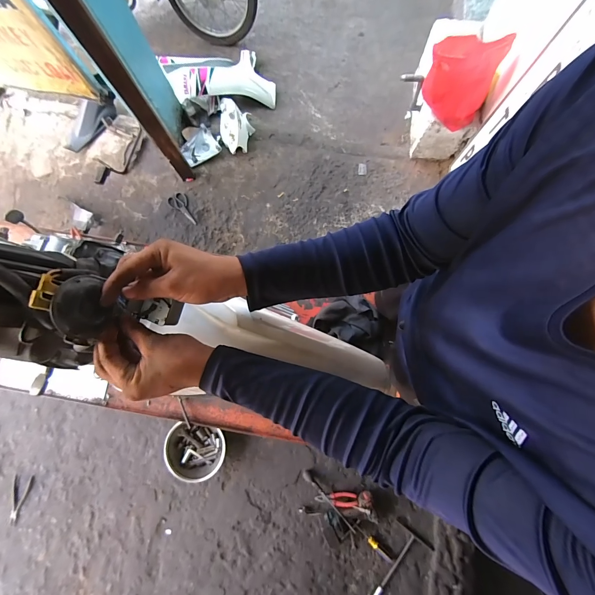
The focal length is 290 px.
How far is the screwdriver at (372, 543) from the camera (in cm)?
124.4
